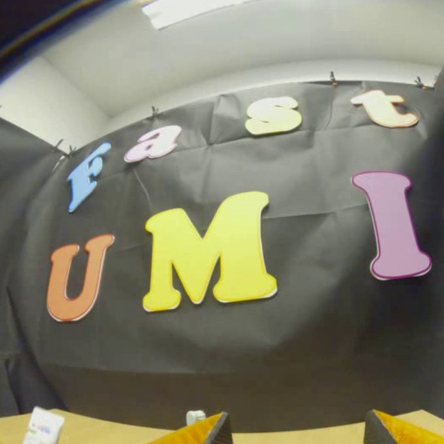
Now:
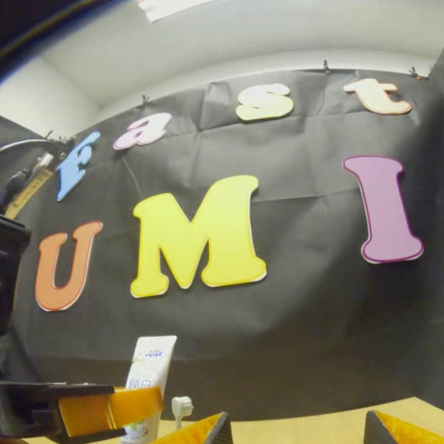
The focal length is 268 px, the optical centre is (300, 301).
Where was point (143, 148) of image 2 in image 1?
[154, 161]
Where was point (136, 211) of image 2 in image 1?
[148, 225]
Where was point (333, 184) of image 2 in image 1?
[342, 200]
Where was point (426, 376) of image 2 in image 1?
[435, 389]
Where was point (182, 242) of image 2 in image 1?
[194, 258]
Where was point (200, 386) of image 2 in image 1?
[212, 400]
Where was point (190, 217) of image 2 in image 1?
[201, 233]
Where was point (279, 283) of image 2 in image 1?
[289, 299]
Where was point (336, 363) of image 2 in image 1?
[345, 378]
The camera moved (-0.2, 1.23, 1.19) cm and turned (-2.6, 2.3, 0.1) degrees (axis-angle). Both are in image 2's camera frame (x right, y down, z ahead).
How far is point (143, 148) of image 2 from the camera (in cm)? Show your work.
Match in image 1: (154, 161)
Lens distortion: too large to triangulate
Depth by eye ≈ 66.3 cm
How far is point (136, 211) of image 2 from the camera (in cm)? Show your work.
Match in image 1: (148, 225)
Lens distortion: too large to triangulate
Depth by eye ≈ 61.8 cm
